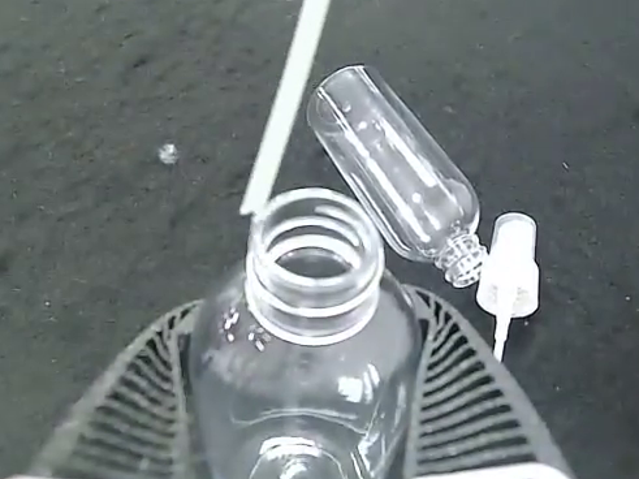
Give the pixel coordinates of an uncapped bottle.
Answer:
[303, 408]

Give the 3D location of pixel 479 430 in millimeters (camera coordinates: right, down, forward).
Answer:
(25, 29, 91)

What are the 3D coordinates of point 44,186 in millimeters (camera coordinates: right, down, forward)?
(-128, -25, 279)

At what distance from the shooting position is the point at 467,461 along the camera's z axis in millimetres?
86

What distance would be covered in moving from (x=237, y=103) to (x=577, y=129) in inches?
6.66

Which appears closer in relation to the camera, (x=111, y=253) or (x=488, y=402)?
(x=488, y=402)

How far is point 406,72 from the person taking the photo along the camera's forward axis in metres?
0.309

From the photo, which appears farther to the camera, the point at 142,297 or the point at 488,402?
the point at 142,297

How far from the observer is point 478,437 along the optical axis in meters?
0.090

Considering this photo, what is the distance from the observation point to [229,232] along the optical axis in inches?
10.29

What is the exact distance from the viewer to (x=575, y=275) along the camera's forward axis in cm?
24.0

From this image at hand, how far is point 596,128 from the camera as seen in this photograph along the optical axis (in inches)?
11.16

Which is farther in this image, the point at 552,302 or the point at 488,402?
the point at 552,302

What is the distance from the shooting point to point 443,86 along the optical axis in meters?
0.302

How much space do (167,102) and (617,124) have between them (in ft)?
0.739

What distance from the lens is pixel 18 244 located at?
263mm

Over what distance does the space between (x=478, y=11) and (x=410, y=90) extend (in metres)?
0.077

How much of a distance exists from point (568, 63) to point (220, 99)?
0.604 ft
